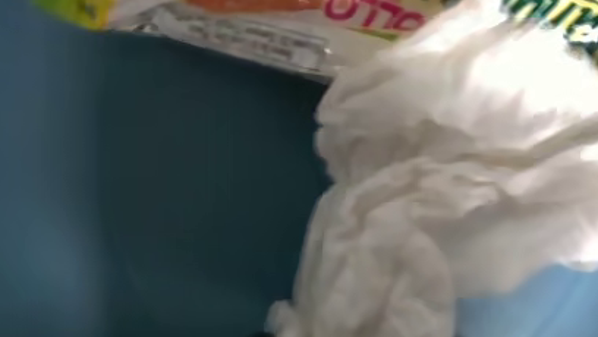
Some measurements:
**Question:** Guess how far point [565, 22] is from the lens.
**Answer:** About 3.4 in from the camera.

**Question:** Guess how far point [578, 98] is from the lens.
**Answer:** About 3.3 in from the camera.

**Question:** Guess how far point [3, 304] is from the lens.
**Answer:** About 4.3 in from the camera.

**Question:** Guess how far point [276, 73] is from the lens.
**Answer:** About 4.2 in from the camera.

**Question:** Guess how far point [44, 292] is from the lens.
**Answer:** About 4.3 in from the camera.

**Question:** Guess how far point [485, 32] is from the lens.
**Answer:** About 3.4 in from the camera.

